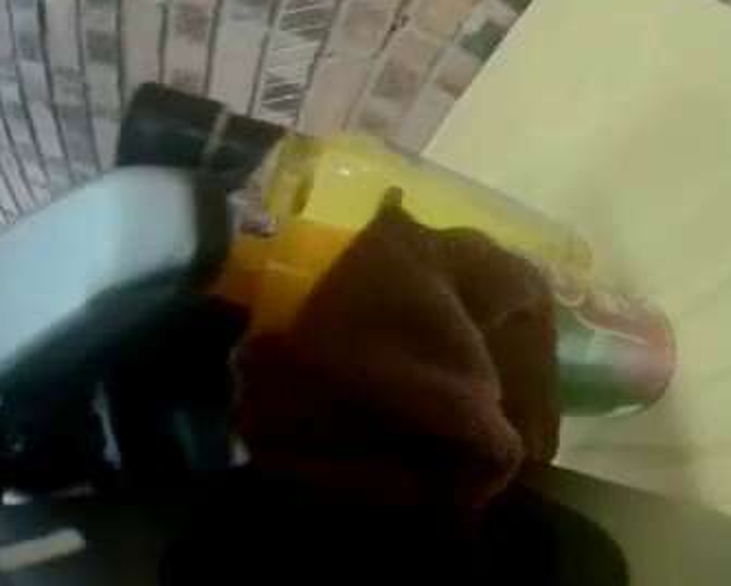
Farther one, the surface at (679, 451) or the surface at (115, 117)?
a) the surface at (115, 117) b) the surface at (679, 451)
a
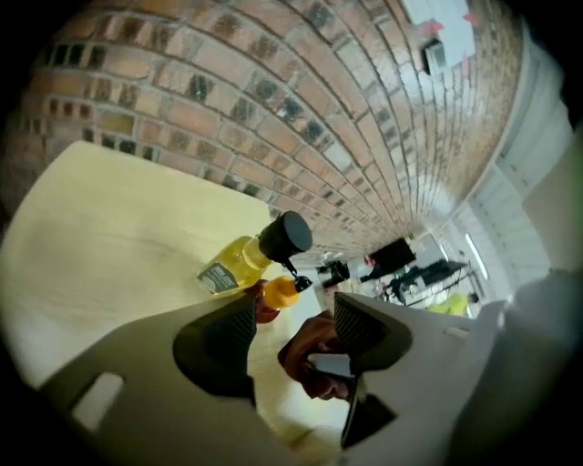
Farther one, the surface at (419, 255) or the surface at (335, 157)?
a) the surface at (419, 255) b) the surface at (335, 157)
a
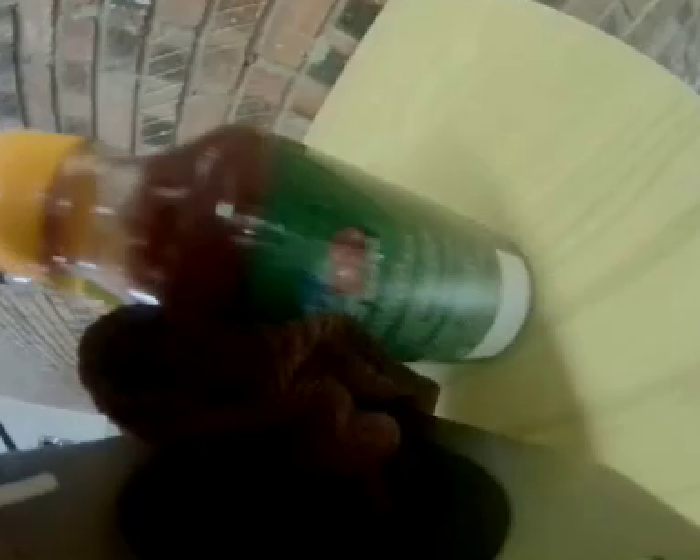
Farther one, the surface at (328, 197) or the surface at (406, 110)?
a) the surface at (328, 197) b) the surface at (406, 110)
b
